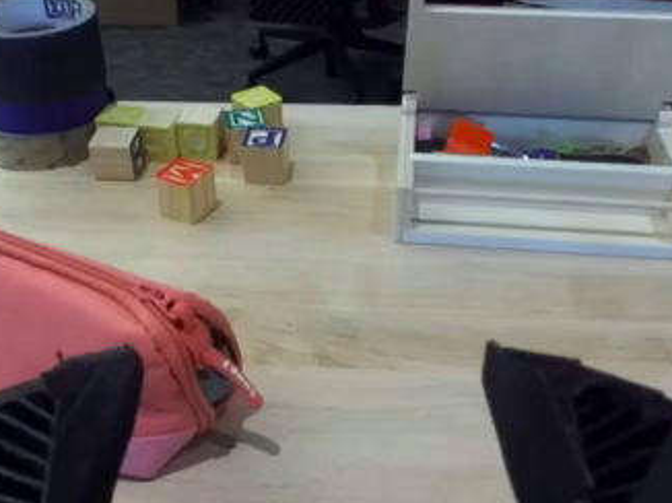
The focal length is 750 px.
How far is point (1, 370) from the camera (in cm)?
33.3
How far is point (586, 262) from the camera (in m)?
0.468
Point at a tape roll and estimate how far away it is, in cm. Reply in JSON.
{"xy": [58, 54], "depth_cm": 52.1}
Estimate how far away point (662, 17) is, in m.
0.465
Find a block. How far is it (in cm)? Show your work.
Position in the image: (186, 178)
Edges: (185, 159), (189, 222)
Apparent size = √((189 - 185)² + (222 - 159)²) = 63 px
Actual size ≈ 4.3 cm
Depth = focal length × actual size / apparent size = 750 × 4.3 / 63 = 51.2 cm
